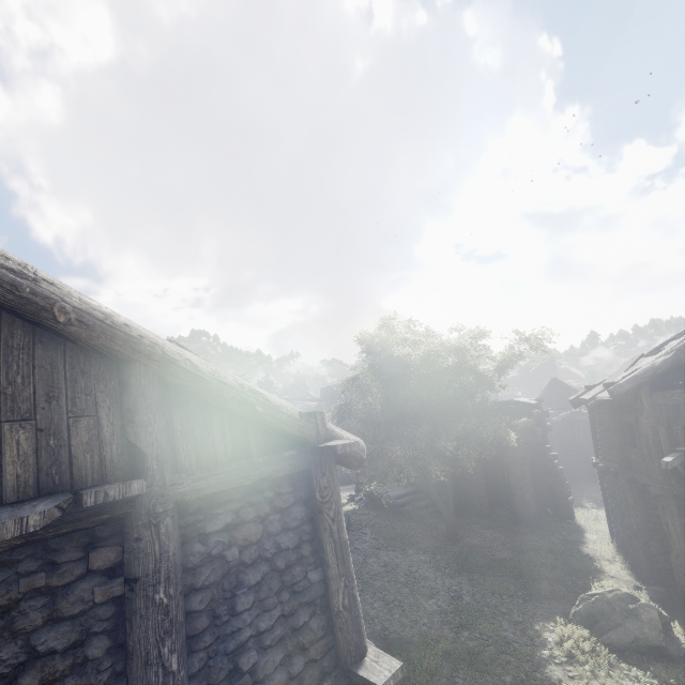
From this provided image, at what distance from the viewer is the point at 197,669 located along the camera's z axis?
3559 mm

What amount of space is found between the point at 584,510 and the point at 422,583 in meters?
15.2

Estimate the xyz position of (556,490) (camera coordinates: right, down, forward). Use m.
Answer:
(12.70, 8.82, 20.38)

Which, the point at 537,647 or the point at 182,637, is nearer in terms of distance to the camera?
the point at 182,637

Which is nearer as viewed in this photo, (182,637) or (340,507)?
(182,637)

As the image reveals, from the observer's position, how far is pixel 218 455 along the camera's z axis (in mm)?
4309

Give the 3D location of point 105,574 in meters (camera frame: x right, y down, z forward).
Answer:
(-2.28, 2.22, 3.29)

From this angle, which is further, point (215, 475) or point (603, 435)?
point (603, 435)

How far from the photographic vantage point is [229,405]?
4.42m

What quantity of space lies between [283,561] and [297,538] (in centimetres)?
32

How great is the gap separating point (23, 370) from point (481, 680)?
11.2 m

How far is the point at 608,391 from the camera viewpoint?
12.0 meters

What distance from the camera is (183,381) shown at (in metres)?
4.09

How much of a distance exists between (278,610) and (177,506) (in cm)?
192

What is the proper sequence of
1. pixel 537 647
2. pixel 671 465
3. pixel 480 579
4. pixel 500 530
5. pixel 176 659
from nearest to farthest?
1. pixel 176 659
2. pixel 671 465
3. pixel 537 647
4. pixel 480 579
5. pixel 500 530

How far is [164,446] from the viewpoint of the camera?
3.81m

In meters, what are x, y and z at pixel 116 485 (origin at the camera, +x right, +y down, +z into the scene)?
(-2.08, 1.31, 3.15)

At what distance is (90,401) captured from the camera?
354 centimetres

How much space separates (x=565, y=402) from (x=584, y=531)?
22698 millimetres

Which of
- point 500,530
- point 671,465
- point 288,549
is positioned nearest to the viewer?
point 288,549

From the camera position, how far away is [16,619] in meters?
2.85

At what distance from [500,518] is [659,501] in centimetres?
1073

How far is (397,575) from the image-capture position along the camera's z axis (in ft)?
44.2
